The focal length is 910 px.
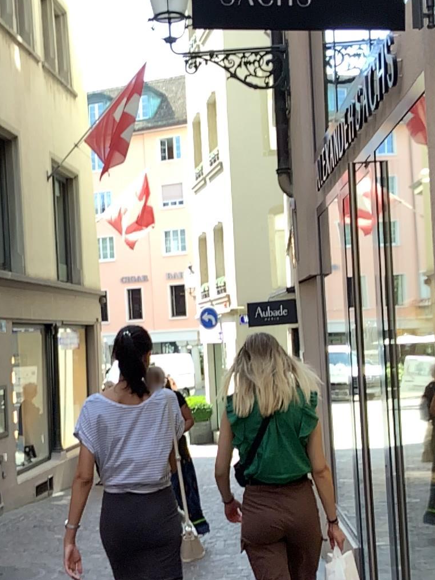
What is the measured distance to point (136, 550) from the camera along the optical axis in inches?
145

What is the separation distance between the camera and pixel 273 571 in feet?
11.9

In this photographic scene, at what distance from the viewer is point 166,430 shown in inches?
146

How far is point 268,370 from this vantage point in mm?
3734

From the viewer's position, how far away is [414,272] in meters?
4.34

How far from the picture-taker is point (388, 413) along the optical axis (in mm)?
4494

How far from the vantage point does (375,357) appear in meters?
4.52

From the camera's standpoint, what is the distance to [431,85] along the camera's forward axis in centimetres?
316

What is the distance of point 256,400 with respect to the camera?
3738 mm
